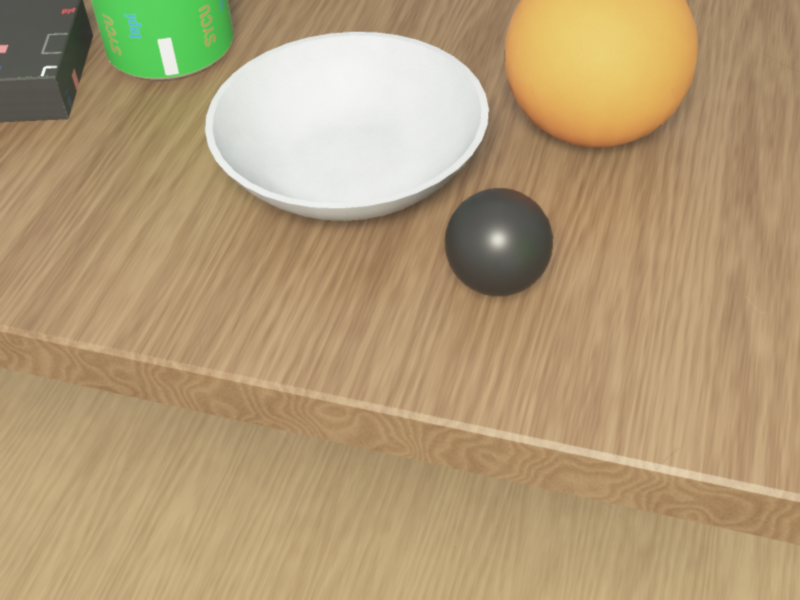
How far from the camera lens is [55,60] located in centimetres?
52.5

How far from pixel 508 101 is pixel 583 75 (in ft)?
0.268

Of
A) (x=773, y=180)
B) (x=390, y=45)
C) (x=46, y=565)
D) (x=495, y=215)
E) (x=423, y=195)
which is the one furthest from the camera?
(x=46, y=565)

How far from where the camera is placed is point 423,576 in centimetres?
108.6

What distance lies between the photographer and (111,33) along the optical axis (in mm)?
536

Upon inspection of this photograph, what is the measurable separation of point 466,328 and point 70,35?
26.0 cm

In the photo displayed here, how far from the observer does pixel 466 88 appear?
1.613ft

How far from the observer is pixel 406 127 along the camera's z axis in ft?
1.680

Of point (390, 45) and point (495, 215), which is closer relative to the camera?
point (495, 215)

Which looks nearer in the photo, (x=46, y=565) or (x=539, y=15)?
(x=539, y=15)

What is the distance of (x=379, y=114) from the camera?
51.9 centimetres

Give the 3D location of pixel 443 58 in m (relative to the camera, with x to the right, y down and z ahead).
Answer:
(0.020, -0.110, 0.503)

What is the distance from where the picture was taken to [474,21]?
1.896ft

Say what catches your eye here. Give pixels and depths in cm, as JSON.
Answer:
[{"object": "ball", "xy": [498, 242], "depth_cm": 41.3}]

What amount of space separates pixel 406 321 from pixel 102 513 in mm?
809

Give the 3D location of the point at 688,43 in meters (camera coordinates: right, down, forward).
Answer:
(0.121, -0.108, 0.461)

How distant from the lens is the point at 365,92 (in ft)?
1.710

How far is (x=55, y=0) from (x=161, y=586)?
2.261ft
